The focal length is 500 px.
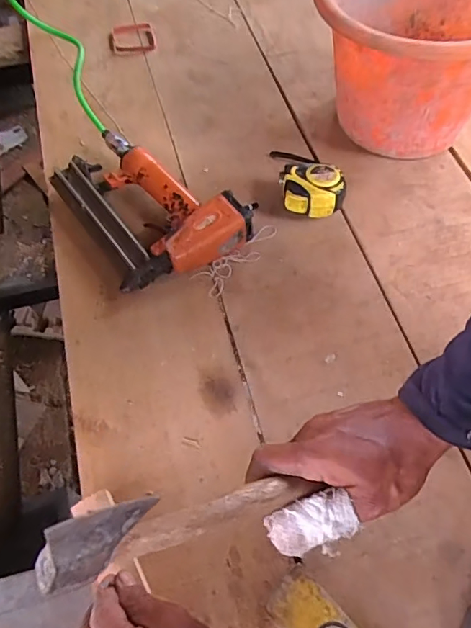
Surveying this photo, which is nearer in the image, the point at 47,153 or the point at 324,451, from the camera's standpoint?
the point at 324,451

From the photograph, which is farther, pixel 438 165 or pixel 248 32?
pixel 248 32

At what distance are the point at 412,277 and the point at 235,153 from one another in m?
0.30

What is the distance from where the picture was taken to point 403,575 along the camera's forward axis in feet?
1.50

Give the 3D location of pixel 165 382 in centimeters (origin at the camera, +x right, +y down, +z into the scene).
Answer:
(-7.8, 7.5, 55.0)

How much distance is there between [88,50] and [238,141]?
1.128 feet

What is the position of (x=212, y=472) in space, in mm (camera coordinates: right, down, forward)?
(-23, 160, 500)

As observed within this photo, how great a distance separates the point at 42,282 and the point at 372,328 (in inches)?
16.29

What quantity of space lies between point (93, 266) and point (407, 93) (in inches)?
17.25

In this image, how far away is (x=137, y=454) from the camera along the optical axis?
507 mm

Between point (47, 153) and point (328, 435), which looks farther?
point (47, 153)

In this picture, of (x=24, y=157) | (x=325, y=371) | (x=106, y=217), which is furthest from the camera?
(x=24, y=157)

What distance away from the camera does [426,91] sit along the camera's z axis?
0.59 meters

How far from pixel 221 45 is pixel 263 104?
0.609 ft

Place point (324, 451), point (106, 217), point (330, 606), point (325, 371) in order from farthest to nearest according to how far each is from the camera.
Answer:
point (106, 217), point (325, 371), point (330, 606), point (324, 451)

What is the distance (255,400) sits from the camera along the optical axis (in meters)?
0.54

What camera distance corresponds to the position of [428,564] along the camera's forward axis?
1.512ft

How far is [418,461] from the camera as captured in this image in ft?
1.12

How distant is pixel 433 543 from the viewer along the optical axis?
0.47m

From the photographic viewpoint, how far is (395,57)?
0.56m

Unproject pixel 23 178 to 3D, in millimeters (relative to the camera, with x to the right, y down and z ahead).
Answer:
(-736, -469, 1728)

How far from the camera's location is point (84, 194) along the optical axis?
2.112 feet

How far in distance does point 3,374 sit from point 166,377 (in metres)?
0.25
